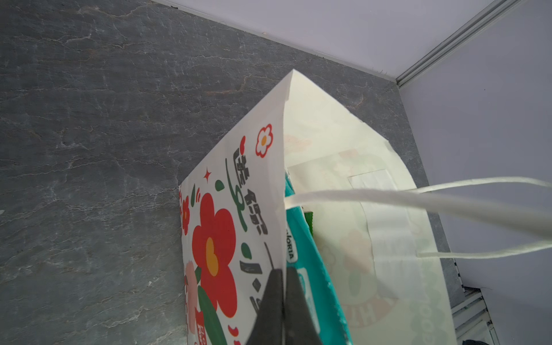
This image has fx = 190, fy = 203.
[INFO] the spot at pixel [104, 306] distance from lens (m): 0.25
[INFO] direct distance the spot at pixel [88, 194]–the spot at pixel [310, 285] (m): 0.34
[INFO] the spot at pixel [461, 83] farther than the spot at pixel [203, 220] by (m): 0.45
[INFO] straight-line distance the spot at pixel [104, 306] to the spot at pixel [461, 83] (m): 1.00
[INFO] the spot at pixel [88, 194] camera depth (m): 0.27
[INFO] the spot at pixel [205, 36] z distance from camera (m): 0.44
[INFO] depth of the spot at pixel [310, 285] (m): 0.09
[INFO] viewer distance to the spot at pixel [92, 254] (m): 0.26
